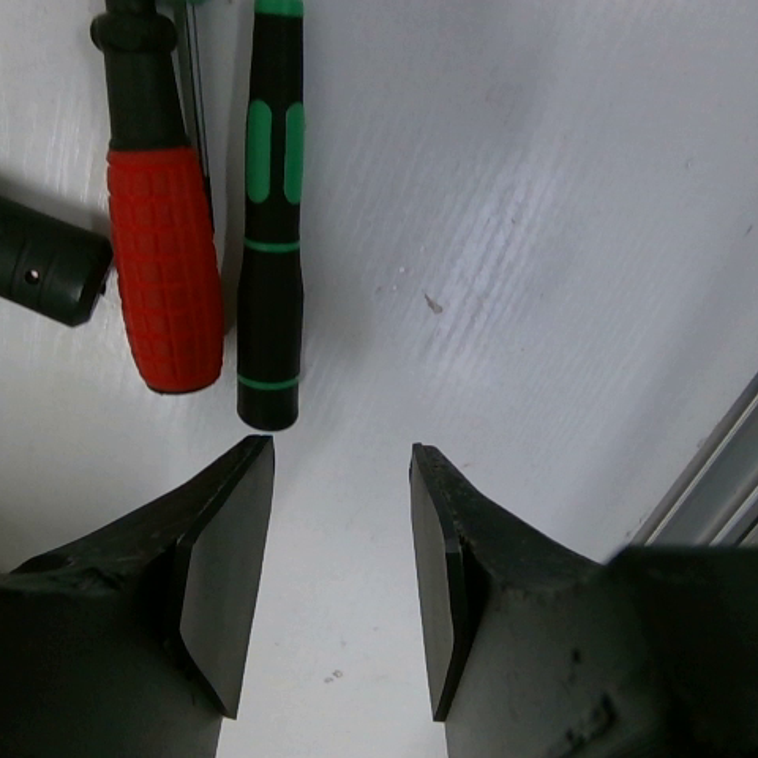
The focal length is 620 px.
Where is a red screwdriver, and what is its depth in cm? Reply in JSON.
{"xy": [161, 220], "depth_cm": 13.0}
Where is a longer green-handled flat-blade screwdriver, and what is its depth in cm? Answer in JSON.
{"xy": [270, 292], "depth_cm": 14.6}
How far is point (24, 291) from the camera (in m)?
0.139
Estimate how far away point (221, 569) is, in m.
0.102
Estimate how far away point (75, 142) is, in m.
0.137
